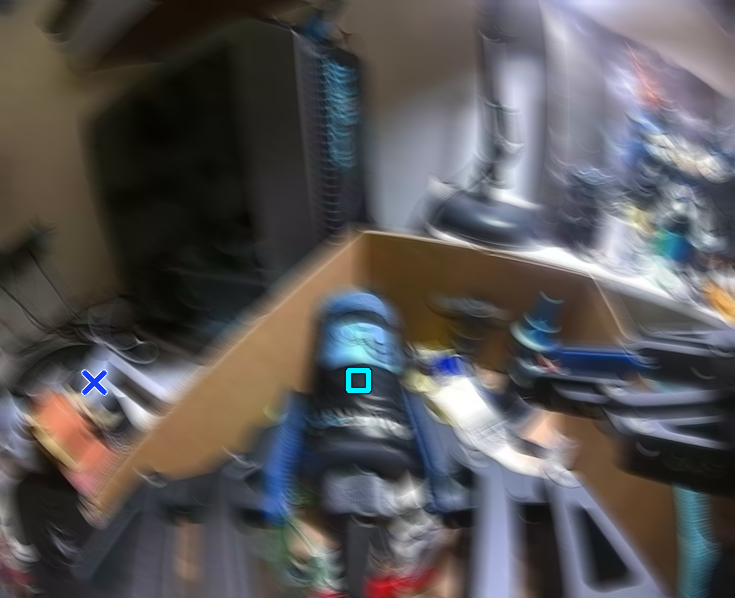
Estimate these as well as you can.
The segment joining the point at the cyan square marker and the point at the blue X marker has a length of 14.3 inches.
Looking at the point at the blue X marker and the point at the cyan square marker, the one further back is the point at the blue X marker.
